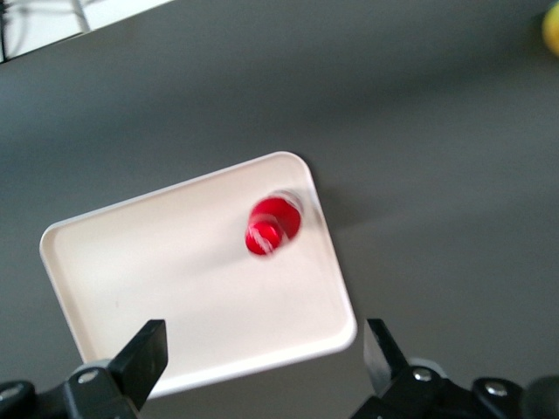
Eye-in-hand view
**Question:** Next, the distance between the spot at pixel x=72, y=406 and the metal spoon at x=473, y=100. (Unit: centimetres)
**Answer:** Not visible.

**Question:** Give the pixel coordinates of the tray.
**Answer:** x=157, y=279

**Question:** For this image, determine the depth of the spot at pixel x=519, y=31. (Unit: centimetres)
**Answer:** About 38.4 centimetres.

